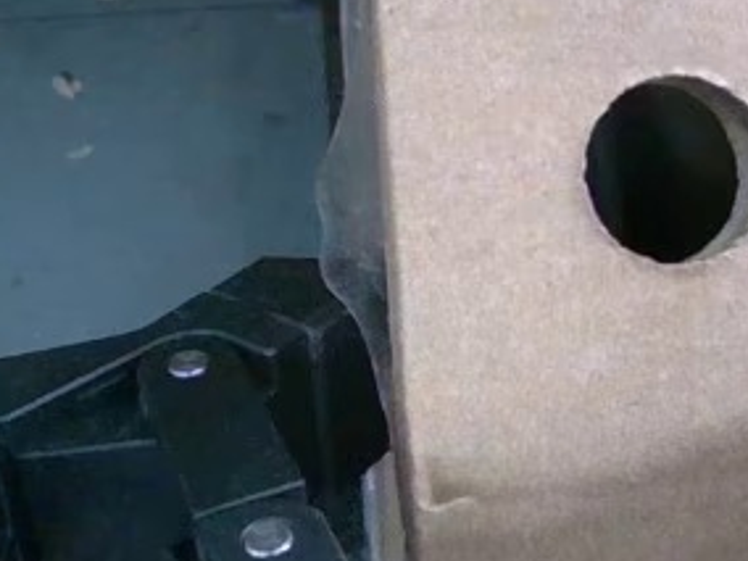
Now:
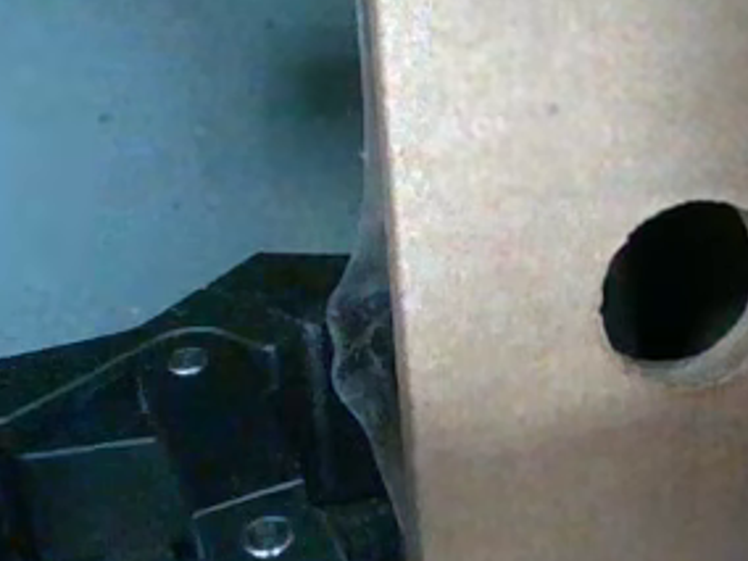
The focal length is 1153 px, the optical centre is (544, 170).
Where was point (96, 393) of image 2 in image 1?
on the gripper
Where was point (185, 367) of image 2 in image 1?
on the gripper
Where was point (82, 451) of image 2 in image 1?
on the gripper
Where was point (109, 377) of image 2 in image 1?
on the gripper
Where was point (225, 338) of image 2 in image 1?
on the gripper
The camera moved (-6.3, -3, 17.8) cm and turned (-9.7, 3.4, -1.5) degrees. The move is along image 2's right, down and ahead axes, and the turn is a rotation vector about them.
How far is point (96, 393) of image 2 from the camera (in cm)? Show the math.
Same point in image 1: it moves with the camera, so can't triangulate
Estimated depth ~ 11.2 cm
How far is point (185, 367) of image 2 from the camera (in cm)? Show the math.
Same point in image 1: it moves with the camera, so can't triangulate
Estimated depth ~ 11.3 cm
